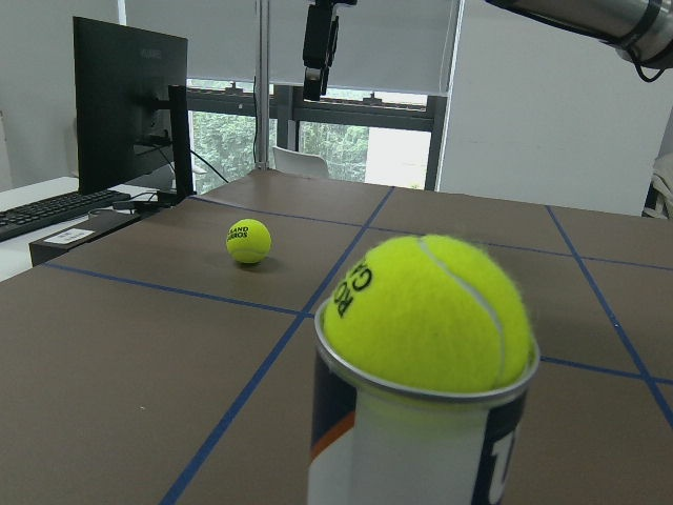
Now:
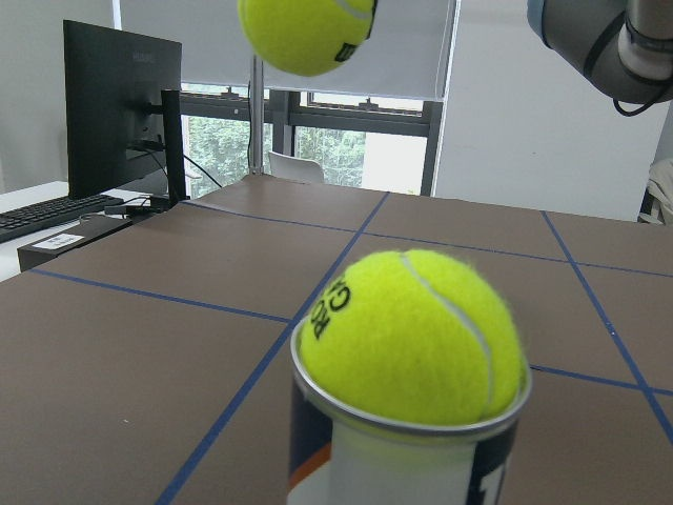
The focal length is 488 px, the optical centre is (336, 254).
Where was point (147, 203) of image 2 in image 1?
[154, 198]
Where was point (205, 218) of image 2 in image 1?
[213, 212]
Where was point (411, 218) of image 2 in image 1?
[416, 212]
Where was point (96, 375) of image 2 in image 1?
[112, 364]
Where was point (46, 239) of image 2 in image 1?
[57, 234]
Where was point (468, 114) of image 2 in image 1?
[472, 109]
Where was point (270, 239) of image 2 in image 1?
[277, 233]
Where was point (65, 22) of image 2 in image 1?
[75, 19]
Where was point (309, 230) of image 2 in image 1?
[316, 225]
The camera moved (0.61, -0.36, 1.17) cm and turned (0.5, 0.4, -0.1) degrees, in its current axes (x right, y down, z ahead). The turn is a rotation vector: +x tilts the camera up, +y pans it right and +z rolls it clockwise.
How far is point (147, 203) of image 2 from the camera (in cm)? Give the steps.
In image 1: (154, 198)
Lens distortion: small
Without the rotation = (154, 198) rotated by (-0.5, -0.4, 0.1) degrees = (150, 202)
Shift in x = 150 - 147 = 3 px, too small to triangulate
Estimated depth ≈ 136.4 cm
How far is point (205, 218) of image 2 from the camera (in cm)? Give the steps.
In image 1: (213, 212)
Lens distortion: small
Without the rotation = (213, 212) rotated by (-0.5, -0.4, 0.1) degrees = (210, 216)
Shift in x = 210 - 205 = 5 px, too small to triangulate
Estimated depth ≈ 97.8 cm
